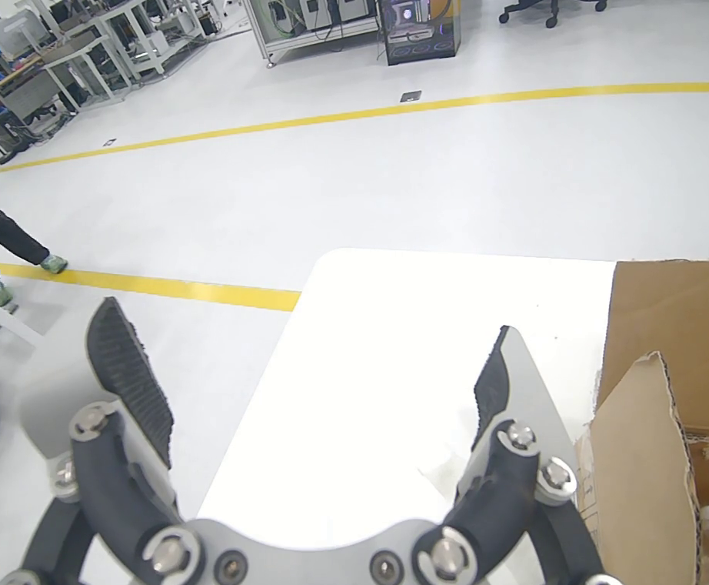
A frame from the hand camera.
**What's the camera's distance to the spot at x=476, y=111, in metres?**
2.03m

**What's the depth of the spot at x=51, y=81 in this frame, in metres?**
3.90m

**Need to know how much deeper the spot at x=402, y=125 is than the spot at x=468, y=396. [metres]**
1.61m

